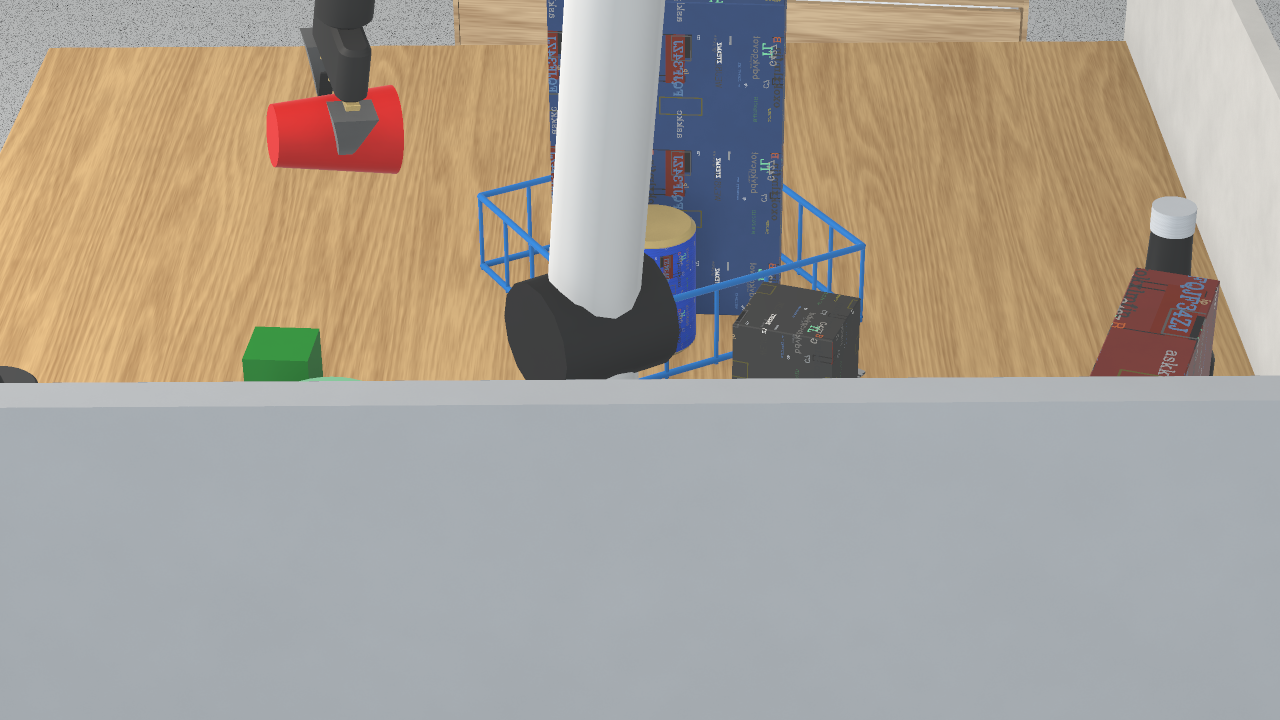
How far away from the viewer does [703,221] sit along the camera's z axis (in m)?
2.256

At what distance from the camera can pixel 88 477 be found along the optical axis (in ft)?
3.710

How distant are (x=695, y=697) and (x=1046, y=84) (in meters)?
1.618

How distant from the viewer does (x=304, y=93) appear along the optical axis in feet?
8.846

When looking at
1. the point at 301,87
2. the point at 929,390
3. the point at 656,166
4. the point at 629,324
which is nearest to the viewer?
the point at 929,390

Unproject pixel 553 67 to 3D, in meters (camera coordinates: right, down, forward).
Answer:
(-0.070, -0.238, 2.197)

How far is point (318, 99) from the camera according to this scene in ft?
7.625

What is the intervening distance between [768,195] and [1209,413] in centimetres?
114.2

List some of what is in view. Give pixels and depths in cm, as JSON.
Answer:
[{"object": "cup", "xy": [316, 141], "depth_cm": 230.8}]

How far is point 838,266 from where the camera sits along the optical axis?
2374 mm

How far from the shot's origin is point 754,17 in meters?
2.159

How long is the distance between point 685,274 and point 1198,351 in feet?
1.933

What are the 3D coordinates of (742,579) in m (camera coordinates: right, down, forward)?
(0.044, 0.094, 1.157)

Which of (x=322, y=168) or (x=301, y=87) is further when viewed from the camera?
(x=301, y=87)

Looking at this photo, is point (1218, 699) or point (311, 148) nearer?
point (1218, 699)

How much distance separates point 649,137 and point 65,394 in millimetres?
843

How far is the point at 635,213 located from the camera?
6.358ft

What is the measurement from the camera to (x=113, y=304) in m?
2.324
